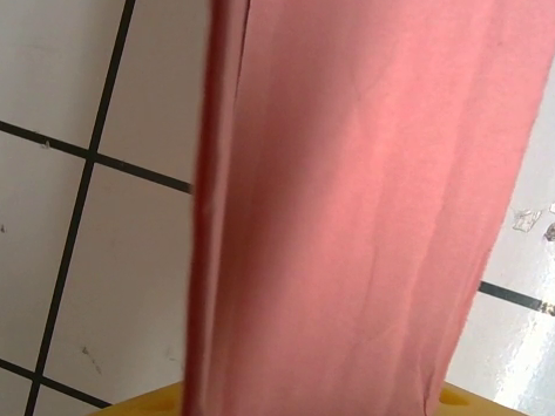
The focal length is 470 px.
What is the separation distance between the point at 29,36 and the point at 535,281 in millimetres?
214

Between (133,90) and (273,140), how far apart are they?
138 millimetres

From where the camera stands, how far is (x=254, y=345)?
6.7 centimetres

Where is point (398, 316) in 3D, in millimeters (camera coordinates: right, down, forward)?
(18, 16, 66)

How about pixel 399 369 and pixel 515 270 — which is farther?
pixel 515 270

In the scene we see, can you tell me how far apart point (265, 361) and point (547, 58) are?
0.057 metres

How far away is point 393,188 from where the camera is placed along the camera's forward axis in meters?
0.063

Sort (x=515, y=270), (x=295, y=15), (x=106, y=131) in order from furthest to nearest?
1. (x=106, y=131)
2. (x=515, y=270)
3. (x=295, y=15)

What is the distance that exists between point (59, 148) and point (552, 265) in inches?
7.57

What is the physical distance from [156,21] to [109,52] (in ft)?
0.073

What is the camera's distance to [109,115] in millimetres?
186

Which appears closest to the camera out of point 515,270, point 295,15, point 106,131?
point 295,15

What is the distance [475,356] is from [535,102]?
0.129 metres

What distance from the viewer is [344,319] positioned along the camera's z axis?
0.066 meters

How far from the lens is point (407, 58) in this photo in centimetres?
6.1

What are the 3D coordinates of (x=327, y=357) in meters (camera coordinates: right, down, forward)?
(0.008, 0.022, 0.068)

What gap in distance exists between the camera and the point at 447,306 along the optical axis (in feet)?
0.216

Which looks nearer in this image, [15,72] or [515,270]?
[515,270]

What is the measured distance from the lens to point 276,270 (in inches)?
2.57

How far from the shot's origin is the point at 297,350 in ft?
0.221

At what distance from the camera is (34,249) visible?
195 millimetres

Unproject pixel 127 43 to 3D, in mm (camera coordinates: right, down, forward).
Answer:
(-58, -63, 183)

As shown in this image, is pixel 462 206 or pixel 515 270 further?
pixel 515 270
